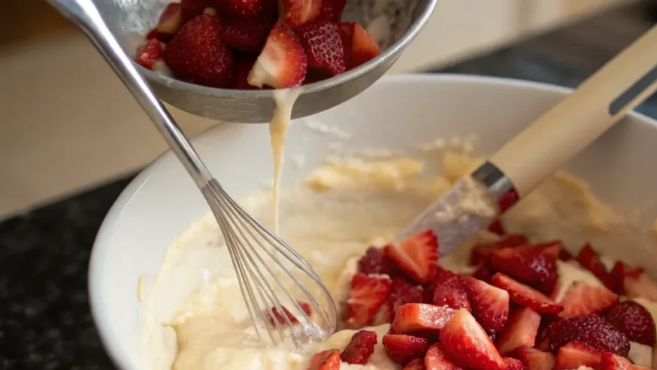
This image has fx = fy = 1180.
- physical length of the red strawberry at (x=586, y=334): 3 cm
